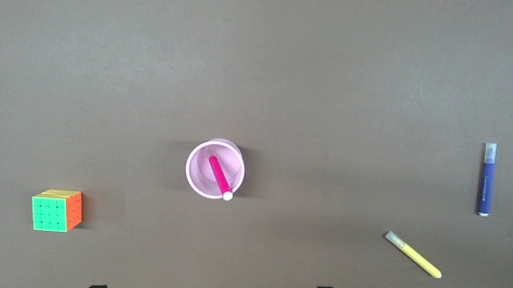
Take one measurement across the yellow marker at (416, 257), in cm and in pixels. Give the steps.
Physical size ~ 13.0 cm
Edge pixels: (387, 233), (440, 277)
Apparent size = sqrt((440 - 387)**2 + (277 - 233)**2) = 69 px
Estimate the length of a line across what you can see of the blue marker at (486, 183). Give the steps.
Physical size ~ 13.1 cm
Edge pixels: (483, 216), (490, 143)
Apparent size = sqrt((490 - 483)**2 + (216 - 143)**2) = 73 px
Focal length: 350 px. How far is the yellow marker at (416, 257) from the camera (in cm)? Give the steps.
Distance from the camera = focal length * physical size / apparent size = 350 * 13.0 / 69 = 65.9 cm
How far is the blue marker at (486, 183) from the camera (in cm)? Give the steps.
Distance from the camera = focal length * physical size / apparent size = 350 * 13.1 / 73 = 62.8 cm
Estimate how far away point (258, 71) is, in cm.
60.3
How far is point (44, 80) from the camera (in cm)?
61.7
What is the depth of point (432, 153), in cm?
62.0
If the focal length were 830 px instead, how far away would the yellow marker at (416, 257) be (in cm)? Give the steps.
Distance from the camera = focal length * physical size / apparent size = 830 * 13.0 / 69 = 156.4 cm
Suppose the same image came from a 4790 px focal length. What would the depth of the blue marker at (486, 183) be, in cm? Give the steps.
Distance from the camera = focal length * physical size / apparent size = 4790 * 13.1 / 73 = 859.6 cm
